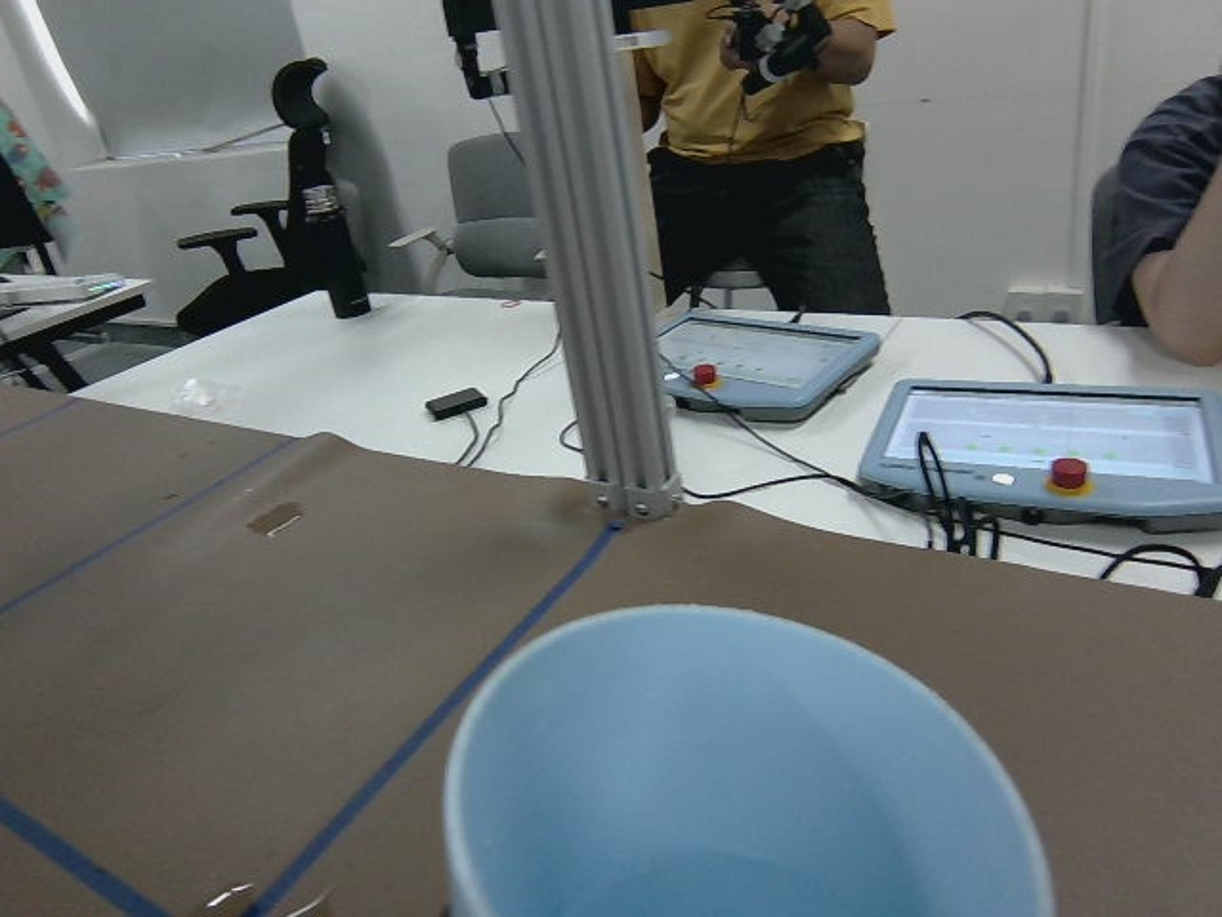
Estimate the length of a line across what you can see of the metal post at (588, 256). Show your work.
Physical size ~ 6.3 cm
Opposite edges: (548, 264), (644, 245)
Size in pixels = sqrt((644 - 548)**2 + (264 - 245)**2) = 98 px
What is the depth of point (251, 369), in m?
1.423
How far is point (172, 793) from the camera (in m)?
0.467
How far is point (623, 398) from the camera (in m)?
0.595
